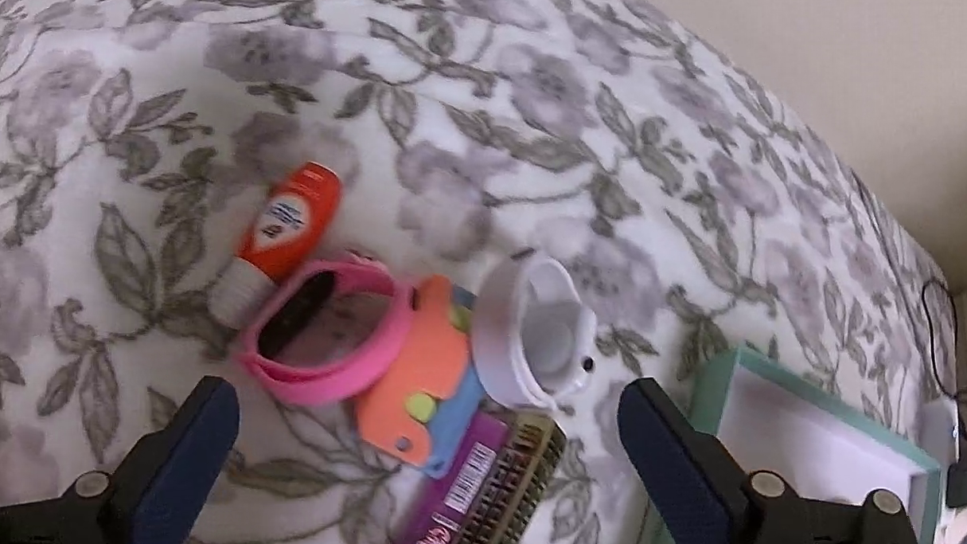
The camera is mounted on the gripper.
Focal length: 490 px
the pink watch measured width	6.0 centimeters.
the floral blanket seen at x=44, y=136 vs the pink watch farther	The floral blanket.
Euclidean distance the floral blanket seen at x=44, y=136 to the pink watch seen at x=323, y=384	20.3 centimeters.
